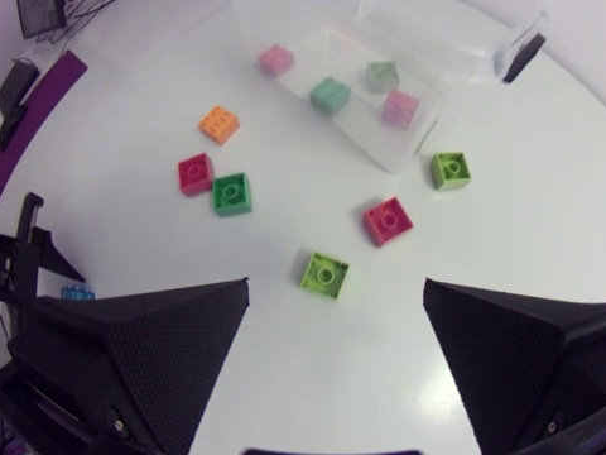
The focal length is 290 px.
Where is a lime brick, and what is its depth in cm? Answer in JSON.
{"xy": [325, 273], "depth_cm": 23.2}
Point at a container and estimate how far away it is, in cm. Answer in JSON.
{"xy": [421, 127], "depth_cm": 18.6}
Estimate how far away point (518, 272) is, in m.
0.25
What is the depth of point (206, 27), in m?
0.36
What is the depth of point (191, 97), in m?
0.31
